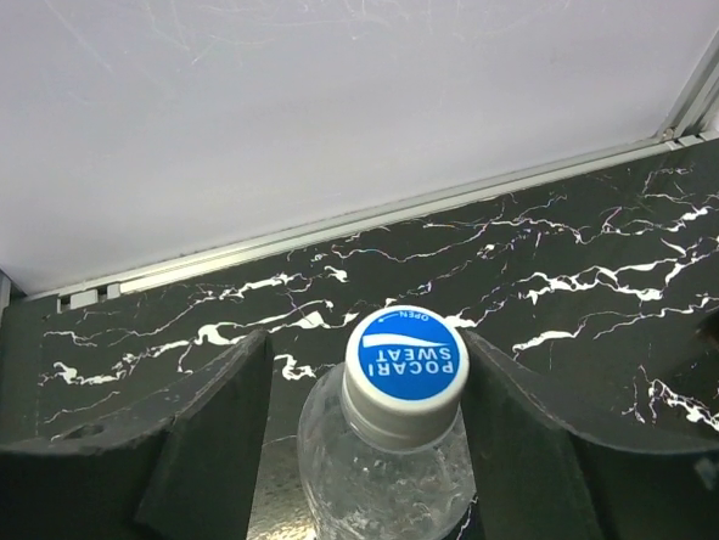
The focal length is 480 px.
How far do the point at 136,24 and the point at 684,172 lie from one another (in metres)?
0.50

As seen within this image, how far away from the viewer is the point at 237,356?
11.9 centimetres

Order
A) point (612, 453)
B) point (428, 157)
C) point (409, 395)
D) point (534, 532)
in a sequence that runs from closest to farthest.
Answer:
point (612, 453) < point (534, 532) < point (409, 395) < point (428, 157)

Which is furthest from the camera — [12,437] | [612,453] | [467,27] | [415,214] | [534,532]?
[415,214]

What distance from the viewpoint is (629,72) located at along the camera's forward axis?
1.543 ft

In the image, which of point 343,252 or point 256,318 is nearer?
point 256,318

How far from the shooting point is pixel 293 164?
0.42 metres

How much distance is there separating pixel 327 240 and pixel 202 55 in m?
0.17

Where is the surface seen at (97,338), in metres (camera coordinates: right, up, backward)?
(-0.197, -0.052, -0.357)

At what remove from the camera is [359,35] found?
354 millimetres

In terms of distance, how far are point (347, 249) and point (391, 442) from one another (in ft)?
0.96

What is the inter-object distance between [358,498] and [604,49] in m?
0.46

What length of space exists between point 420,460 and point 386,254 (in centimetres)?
27.3

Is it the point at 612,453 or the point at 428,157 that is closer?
the point at 612,453

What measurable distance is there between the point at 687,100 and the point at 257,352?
0.59 meters

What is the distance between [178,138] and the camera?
368mm

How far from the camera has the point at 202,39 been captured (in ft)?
1.05

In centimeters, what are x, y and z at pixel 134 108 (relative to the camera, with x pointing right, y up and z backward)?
(-16.0, 11.5, -34.0)

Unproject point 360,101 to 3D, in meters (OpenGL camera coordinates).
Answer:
(0.001, 0.139, -0.397)

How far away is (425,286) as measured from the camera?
1.265ft

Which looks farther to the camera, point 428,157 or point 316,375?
point 428,157

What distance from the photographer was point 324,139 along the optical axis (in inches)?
16.29

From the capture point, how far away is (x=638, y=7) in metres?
0.41
